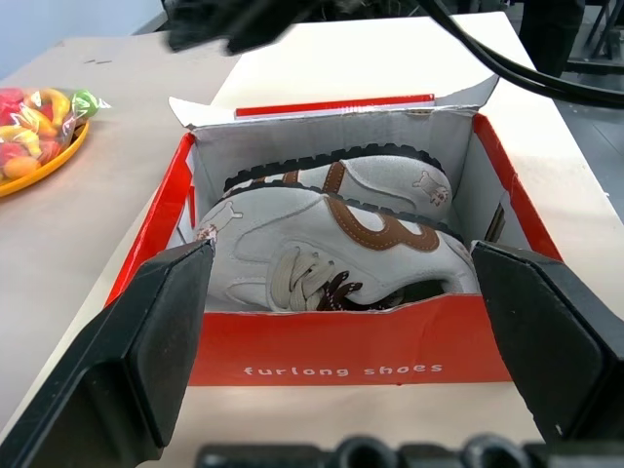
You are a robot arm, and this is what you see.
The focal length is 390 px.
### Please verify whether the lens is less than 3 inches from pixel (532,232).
No

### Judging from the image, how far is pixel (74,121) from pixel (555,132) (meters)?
0.448 meters

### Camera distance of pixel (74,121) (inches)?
14.4 inches

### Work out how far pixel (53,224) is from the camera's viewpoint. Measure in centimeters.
32.1 centimeters

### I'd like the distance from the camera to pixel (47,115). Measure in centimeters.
35.4 centimeters

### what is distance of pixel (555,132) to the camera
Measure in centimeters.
34.1 centimeters

